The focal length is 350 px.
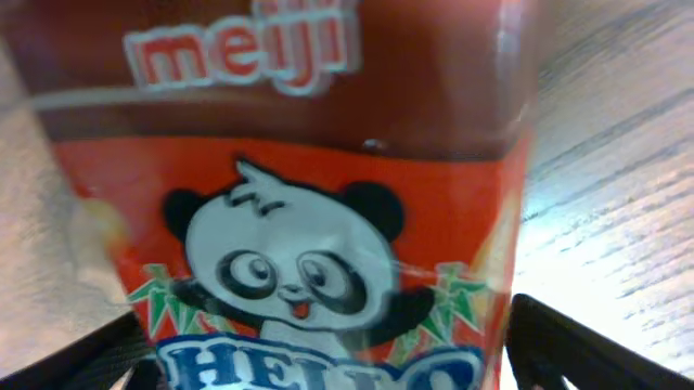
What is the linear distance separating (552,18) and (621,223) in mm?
55

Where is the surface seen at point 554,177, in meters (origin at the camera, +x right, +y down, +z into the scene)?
(0.051, -0.004, 0.084)

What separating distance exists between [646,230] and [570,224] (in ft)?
0.063

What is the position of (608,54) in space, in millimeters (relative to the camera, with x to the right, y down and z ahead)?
(55, -29, 72)

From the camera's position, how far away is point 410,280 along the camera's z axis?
1.76 inches

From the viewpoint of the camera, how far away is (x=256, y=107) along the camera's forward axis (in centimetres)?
3.7

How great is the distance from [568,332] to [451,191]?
5.5cm

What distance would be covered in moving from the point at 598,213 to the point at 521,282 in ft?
0.086

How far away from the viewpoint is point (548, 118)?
7.8 centimetres

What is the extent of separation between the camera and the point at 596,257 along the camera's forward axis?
0.093 meters

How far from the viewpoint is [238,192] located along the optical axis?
42 millimetres

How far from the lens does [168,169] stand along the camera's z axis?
42 millimetres

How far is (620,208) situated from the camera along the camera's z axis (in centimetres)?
8.6

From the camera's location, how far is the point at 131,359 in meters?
0.062

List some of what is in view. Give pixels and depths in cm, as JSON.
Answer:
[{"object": "panda snack box", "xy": [326, 218], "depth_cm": 4.2}]

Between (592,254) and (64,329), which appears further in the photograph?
(64,329)

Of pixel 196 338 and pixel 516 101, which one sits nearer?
pixel 196 338

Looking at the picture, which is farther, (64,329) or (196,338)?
(64,329)
